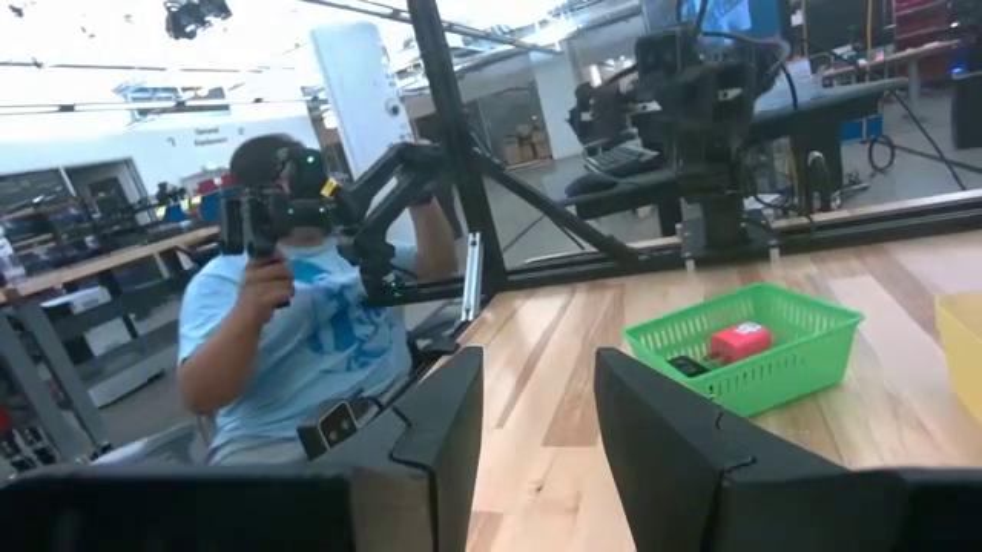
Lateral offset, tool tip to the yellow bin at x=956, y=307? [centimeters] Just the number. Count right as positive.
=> 31.2
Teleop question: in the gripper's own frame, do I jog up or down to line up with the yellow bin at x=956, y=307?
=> down
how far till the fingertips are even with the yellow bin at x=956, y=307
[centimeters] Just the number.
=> 22.2
